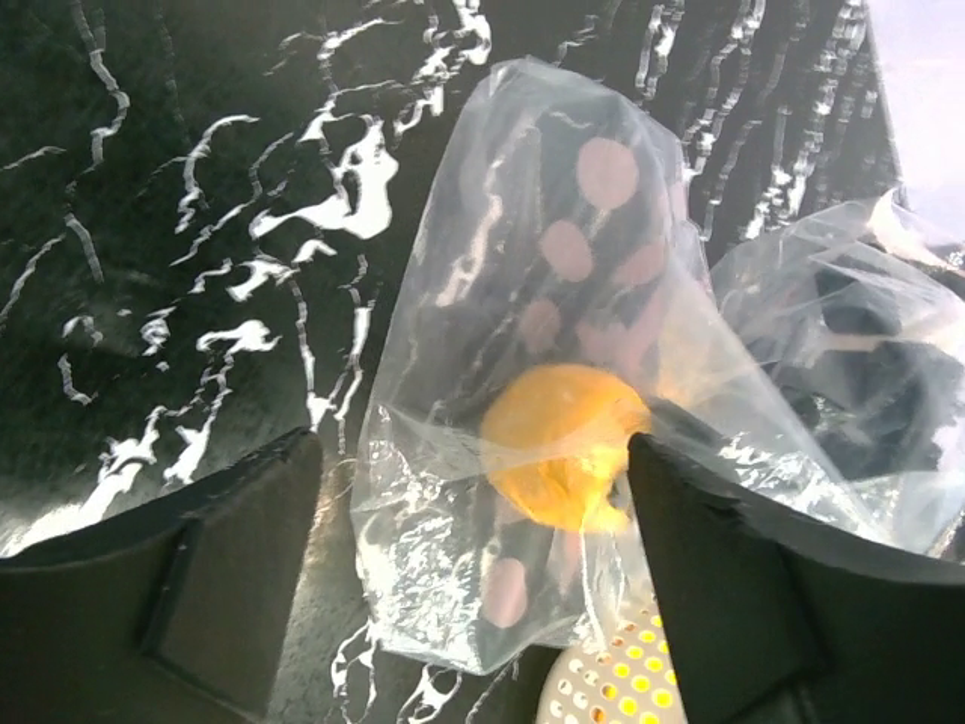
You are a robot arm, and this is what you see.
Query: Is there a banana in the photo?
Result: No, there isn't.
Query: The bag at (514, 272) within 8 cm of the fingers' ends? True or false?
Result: False
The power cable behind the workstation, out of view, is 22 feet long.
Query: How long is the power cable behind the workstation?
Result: 22 feet
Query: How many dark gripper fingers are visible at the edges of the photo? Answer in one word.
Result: Two
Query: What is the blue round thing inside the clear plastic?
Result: The round thing inside the clear plastic is orange-yellow, not blue.
